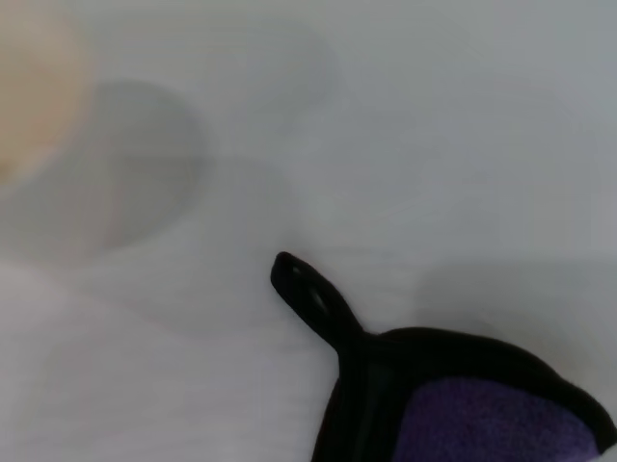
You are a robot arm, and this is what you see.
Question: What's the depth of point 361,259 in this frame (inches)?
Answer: 9.8 in

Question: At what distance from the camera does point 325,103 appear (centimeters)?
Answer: 27.3 cm

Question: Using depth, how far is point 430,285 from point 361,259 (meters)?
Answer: 0.031 m

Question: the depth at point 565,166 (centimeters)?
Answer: 25.5 cm

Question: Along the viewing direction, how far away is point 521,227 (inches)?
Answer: 9.8 in

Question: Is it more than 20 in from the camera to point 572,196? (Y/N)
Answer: N

